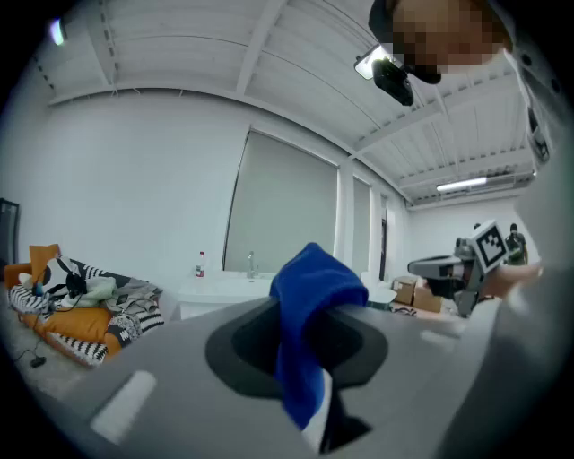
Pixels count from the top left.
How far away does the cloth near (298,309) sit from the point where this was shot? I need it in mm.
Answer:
81 mm
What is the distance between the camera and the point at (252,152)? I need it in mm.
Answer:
1519 mm
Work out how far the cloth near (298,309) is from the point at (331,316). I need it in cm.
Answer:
2.2 cm
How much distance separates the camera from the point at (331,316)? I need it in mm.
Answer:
69 mm
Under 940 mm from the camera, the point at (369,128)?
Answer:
No
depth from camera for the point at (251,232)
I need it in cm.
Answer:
147.8 cm
